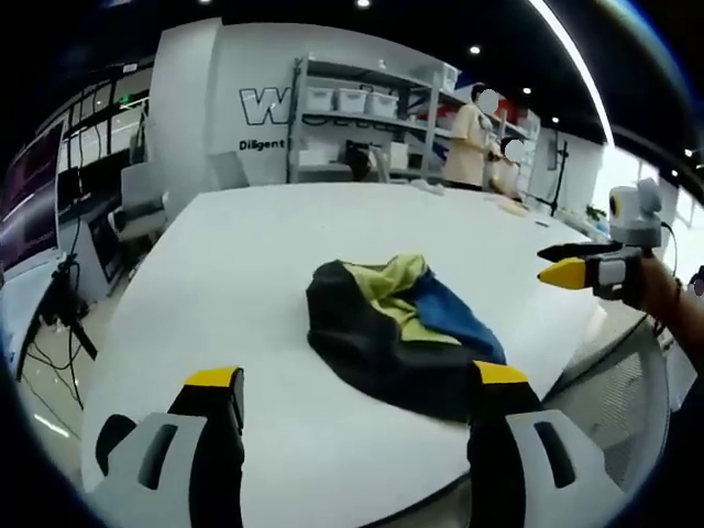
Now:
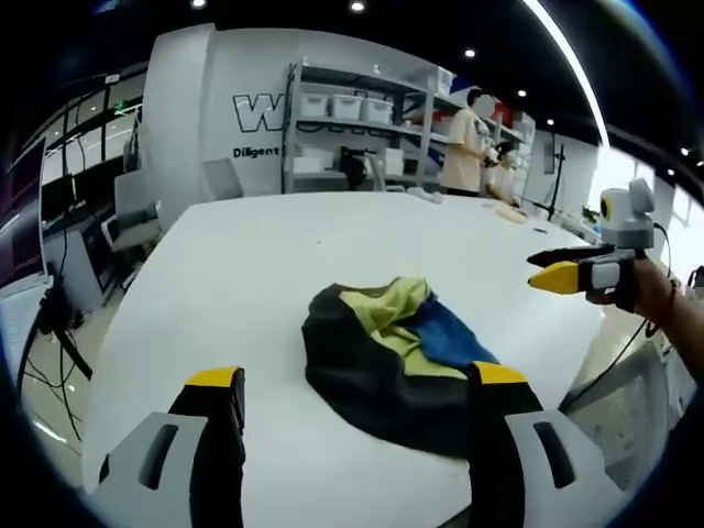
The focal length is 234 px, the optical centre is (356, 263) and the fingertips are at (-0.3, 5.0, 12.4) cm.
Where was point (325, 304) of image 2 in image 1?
[329, 272]
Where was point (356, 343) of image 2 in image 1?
[357, 309]
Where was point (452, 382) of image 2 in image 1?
[447, 347]
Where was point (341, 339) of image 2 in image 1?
[343, 304]
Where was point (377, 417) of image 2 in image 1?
[375, 377]
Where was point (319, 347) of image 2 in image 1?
[322, 310]
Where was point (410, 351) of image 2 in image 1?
[408, 320]
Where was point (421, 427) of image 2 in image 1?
[417, 388]
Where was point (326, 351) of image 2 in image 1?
[328, 314]
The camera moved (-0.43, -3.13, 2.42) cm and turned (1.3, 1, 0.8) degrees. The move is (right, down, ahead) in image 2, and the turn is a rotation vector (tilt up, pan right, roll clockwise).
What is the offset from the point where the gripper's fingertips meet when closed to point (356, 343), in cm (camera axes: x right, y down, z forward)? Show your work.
In image 1: (357, 309)
Lens distortion: too large to triangulate
Estimated depth ≈ 26.9 cm
Right of the camera ≈ 0.0 cm
Down from the camera ≈ 9.6 cm
From the fingertips = (right, down, depth) - fingertips = (0.0, 9.6, 26.9) - (-0.3, 5.0, 12.4) = (0.3, 4.6, 14.5) cm
Between the fingers? no
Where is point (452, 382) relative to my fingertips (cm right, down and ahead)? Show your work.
In image 1: (447, 347)
Lens distortion: too large to triangulate
Estimated depth ≈ 22.2 cm
Right of the camera ≈ 10.7 cm
Down from the camera ≈ 13.3 cm
From the fingertips = (right, down, depth) - fingertips = (10.7, 13.3, 22.2) - (-0.3, 5.0, 12.4) = (11.0, 8.3, 9.8) cm
Between the fingers? no
